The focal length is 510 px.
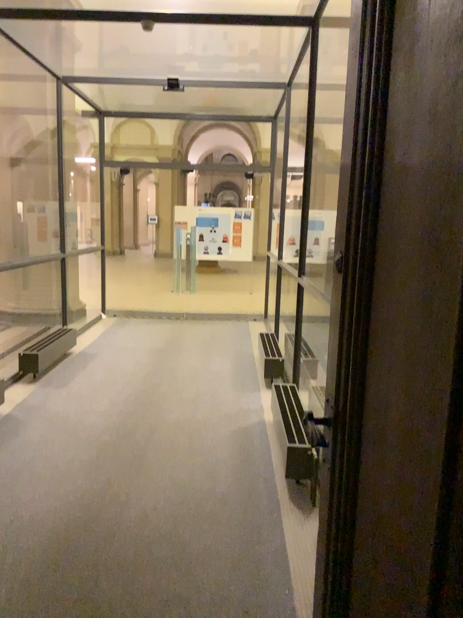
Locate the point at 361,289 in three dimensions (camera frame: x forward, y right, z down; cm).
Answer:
(118, 30, -3)

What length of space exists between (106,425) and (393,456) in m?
3.31

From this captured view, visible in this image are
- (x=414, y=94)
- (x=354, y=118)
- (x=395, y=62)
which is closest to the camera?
(x=414, y=94)

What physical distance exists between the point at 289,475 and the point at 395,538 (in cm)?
227

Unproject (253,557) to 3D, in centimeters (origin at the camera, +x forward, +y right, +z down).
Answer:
(248, 11, 123)

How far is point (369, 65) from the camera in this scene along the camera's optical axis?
1141mm

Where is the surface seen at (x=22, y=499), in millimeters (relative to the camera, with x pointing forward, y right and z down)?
(2916, -1189, 1123)

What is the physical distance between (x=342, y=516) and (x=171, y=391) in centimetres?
358

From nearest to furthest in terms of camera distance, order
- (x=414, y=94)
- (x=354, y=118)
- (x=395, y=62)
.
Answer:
(x=414, y=94)
(x=395, y=62)
(x=354, y=118)

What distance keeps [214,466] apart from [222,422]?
0.74 m

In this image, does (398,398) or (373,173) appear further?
(373,173)

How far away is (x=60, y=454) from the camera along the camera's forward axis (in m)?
3.49

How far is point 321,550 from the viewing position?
1548mm

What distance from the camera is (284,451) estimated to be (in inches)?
129

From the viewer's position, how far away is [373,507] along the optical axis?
1.11m

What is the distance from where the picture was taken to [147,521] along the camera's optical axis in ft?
9.04

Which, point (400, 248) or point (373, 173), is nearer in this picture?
point (400, 248)

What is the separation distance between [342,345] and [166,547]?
1.74m

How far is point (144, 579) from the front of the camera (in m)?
2.31

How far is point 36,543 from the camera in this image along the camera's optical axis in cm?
254

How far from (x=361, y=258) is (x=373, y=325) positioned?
162 mm

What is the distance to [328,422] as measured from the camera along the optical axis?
1.46m

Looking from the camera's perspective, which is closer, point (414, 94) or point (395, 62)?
point (414, 94)
